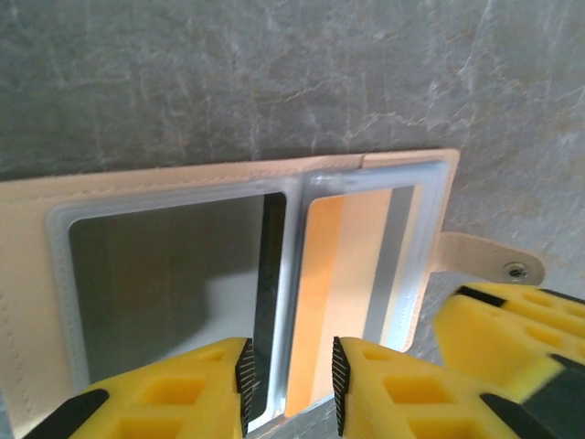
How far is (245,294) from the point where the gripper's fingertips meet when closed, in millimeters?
26

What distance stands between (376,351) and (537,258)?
10.8 cm

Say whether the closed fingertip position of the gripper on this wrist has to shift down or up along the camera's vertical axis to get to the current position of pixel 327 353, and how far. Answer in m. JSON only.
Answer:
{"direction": "down", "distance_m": 0.018}

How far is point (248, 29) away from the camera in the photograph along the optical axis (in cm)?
8.4

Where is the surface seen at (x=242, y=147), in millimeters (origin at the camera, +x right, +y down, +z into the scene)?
(-12, -19, 95)

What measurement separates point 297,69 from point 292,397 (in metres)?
0.116

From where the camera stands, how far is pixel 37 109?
0.067m

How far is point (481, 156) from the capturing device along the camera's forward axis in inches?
6.76

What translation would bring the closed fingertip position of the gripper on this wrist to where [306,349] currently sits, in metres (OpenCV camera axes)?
(0.006, 0.013, 0.039)

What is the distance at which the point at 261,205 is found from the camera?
0.337ft

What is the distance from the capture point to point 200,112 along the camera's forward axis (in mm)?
85

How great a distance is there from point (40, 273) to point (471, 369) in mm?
123

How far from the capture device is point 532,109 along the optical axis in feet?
0.610

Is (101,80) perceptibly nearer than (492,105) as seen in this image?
Yes

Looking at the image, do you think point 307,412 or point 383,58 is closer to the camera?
point 383,58

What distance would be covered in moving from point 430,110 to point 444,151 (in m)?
0.022

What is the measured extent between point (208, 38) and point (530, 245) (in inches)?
10.83

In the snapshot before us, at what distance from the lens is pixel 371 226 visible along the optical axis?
0.131 metres

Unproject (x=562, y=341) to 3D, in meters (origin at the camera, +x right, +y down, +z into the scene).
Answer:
(0.081, 0.036, 0.105)

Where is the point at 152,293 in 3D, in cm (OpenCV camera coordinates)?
(-3.5, 1.9, 9.4)

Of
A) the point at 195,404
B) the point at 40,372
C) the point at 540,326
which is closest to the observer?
the point at 195,404

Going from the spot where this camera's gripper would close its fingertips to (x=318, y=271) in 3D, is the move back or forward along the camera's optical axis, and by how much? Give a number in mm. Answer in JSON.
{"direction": "forward", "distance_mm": 28}

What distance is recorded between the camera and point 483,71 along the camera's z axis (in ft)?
0.484

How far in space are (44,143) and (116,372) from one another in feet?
0.204

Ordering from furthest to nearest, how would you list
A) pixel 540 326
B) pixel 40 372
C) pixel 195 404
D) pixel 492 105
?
pixel 492 105 > pixel 540 326 > pixel 40 372 > pixel 195 404

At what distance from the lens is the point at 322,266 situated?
12.2cm
